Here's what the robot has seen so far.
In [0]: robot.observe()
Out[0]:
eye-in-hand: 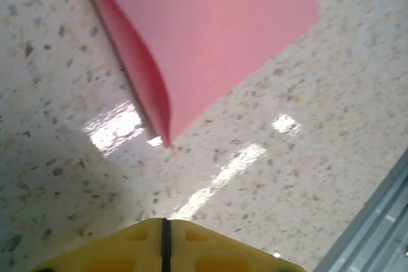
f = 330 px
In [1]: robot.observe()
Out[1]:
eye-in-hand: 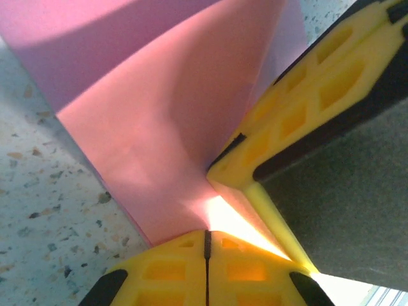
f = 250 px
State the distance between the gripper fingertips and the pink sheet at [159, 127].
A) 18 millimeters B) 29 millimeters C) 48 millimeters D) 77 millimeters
C)
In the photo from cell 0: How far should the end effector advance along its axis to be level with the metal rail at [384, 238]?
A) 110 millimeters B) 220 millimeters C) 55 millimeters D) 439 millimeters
A)
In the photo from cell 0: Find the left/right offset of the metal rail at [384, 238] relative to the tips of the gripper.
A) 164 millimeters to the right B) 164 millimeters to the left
A)
